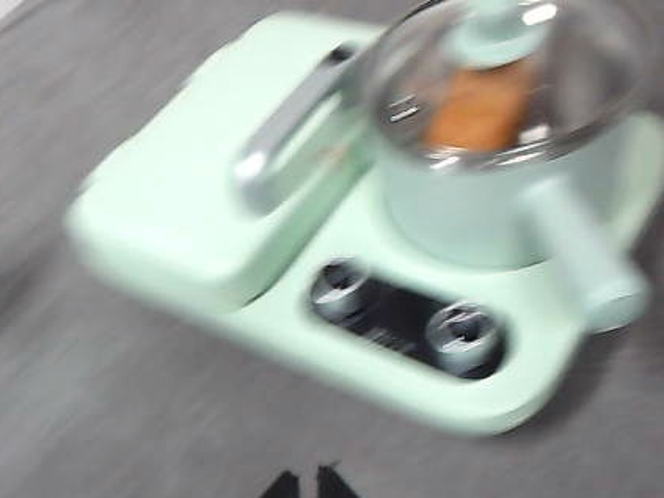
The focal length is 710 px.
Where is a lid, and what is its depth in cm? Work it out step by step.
Position in the image: (523, 58)
Endpoints: (365, 91), (649, 47)
Size in the image = √((649 − 365)² + (91 − 47)²) = 287 px
Actual size ≈ 15.1 cm
Depth = focal length × actual size / size in the image = 710 × 15.1 / 287 = 37.4 cm
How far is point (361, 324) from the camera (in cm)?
42.4
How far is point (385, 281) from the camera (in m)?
0.439
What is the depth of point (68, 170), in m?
0.681
